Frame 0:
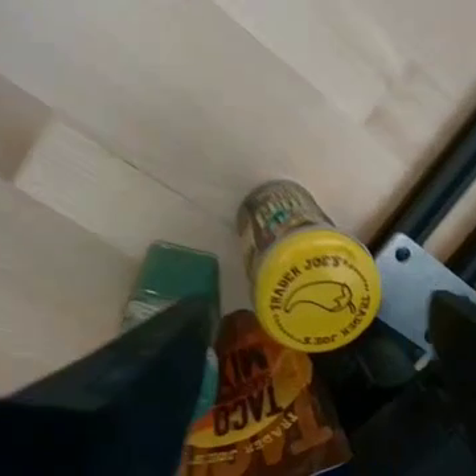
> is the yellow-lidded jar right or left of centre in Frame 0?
right
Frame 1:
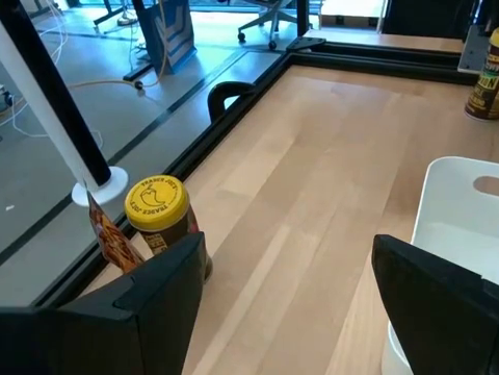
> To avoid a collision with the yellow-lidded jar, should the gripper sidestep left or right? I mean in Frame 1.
right
